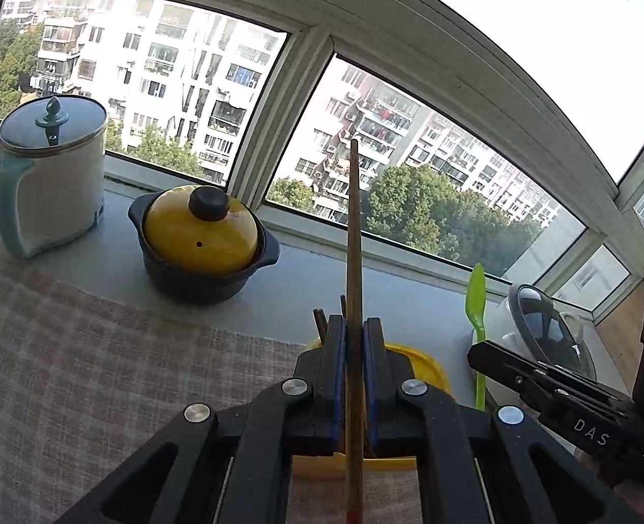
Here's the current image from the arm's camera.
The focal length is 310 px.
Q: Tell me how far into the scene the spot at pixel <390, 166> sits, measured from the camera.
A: Roughly 52.6cm.
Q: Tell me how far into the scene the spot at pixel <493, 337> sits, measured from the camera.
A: Roughly 45.2cm.
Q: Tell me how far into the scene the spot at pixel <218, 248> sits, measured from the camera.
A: Roughly 33.6cm.
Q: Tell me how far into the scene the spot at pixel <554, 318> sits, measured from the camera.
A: Roughly 45.7cm.
